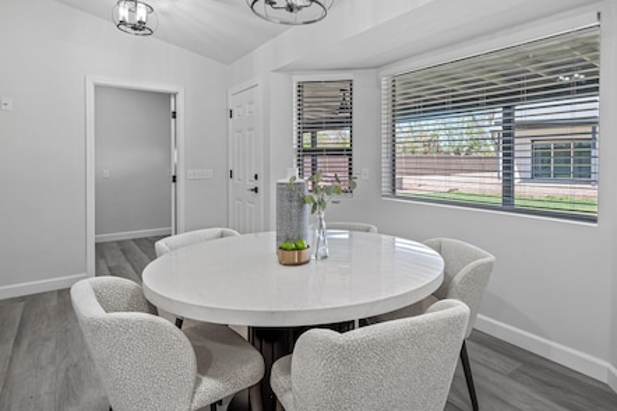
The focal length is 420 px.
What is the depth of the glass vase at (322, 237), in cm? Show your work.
Opposite edges: (321, 208), (321, 259)
Actual size ≈ 24.0 cm
Size in the image = 259 - 208 = 51 px
Depth = focal length * actual size / size in the image = 420 * 24.0 / 51 = 197.6 cm
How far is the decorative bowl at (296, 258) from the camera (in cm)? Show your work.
Opposite edges: (277, 257), (311, 256)
Actual size ≈ 15.0 cm
Size in the image = sqrt((311 - 277)^2 + (257 - 256)^2) = 34 px
Depth = focal length * actual size / size in the image = 420 * 15.0 / 34 = 185.3 cm
